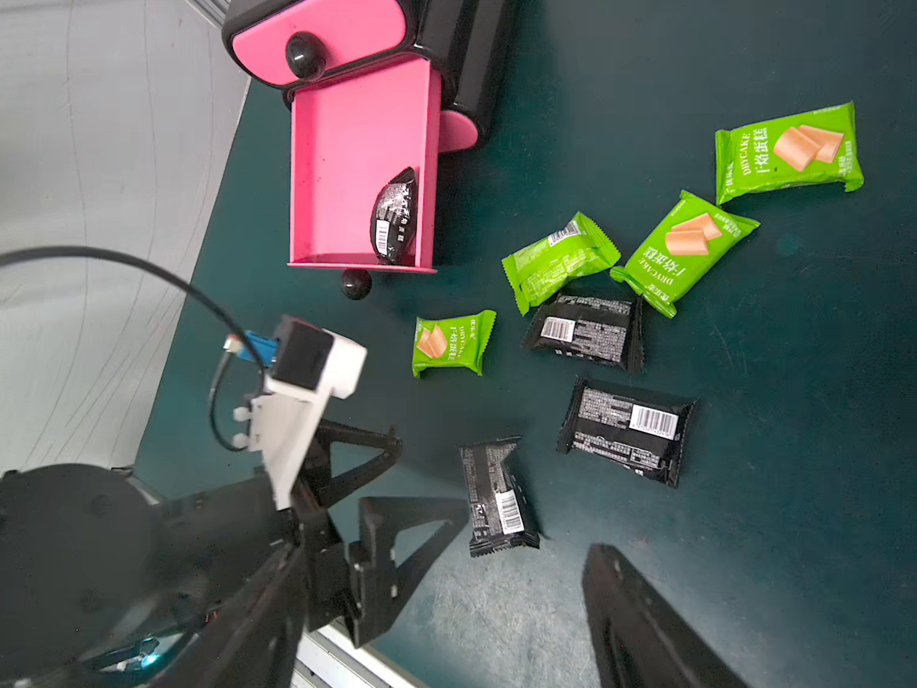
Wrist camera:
- 7 centimeters forward along the gripper axis — would that still leave it short of the black packet at (624, 423)? True or false?
- true
- Lateral offset, tool tip to the black packet at (624, 423)? Roughly is fine. Tell me briefly.
- It comes to 13 centimeters right.
